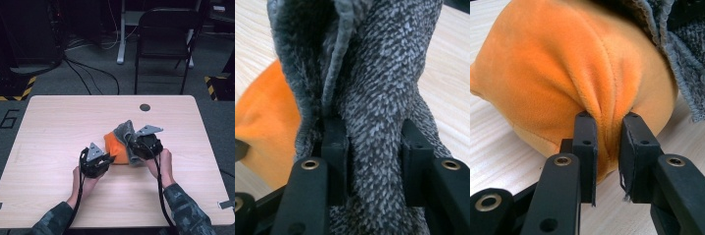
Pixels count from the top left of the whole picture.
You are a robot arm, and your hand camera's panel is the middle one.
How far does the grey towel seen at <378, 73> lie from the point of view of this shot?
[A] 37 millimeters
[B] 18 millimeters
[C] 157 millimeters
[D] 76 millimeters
D
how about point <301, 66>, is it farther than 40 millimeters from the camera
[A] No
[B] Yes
B
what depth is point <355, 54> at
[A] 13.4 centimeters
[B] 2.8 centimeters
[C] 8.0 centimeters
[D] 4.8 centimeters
C
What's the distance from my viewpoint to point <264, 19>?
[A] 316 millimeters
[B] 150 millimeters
A
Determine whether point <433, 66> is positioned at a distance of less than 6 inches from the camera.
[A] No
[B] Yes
A
